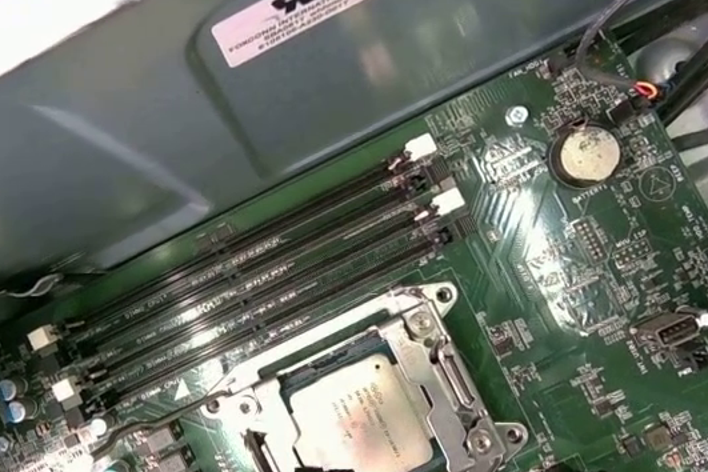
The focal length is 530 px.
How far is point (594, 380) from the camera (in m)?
0.186
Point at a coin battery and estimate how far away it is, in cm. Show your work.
Location: (587, 154)
Edge pixels: (568, 184), (601, 124)
Span in the image = sqrt((601 - 568)**2 + (184 - 124)**2) = 68 px
Real span ~ 2.3 cm
Depth = focal length * real span / span in the image = 530 * 2.3 / 68 = 17.9 cm
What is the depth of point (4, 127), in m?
0.082
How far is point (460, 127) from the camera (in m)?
0.191
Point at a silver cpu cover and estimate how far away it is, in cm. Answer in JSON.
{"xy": [422, 336], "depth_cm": 18.5}
